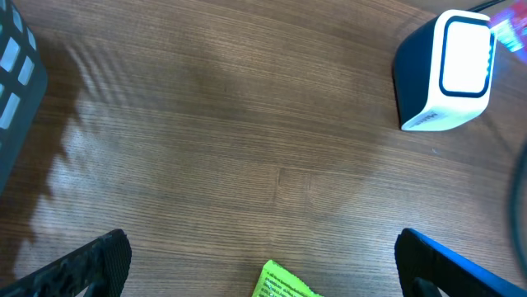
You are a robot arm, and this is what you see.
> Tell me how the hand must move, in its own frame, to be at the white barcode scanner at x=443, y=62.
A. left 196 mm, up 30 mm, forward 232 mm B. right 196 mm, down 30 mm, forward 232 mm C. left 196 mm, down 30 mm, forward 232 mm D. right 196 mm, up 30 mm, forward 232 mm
D
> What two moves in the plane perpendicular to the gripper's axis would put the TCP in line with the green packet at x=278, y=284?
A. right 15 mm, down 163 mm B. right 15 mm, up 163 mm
A
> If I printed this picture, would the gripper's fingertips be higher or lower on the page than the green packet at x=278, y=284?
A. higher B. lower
A
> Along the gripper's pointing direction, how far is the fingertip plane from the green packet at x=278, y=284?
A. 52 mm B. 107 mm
B
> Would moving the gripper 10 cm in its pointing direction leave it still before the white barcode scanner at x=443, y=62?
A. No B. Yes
B
